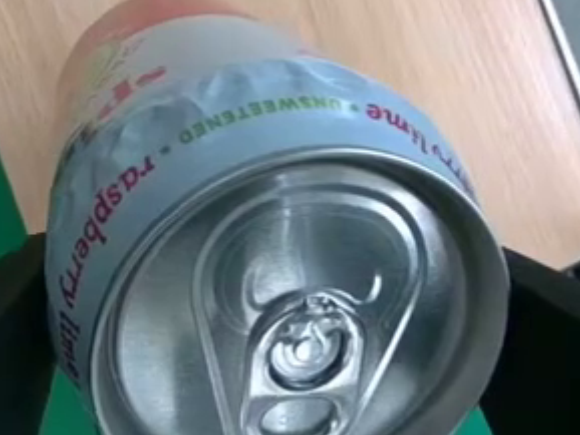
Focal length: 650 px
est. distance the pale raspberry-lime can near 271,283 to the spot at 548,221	7.4in.
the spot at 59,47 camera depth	7.3in.
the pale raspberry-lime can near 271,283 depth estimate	3.2in.
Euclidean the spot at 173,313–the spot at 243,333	0.4in.
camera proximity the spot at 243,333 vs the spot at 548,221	The spot at 243,333.
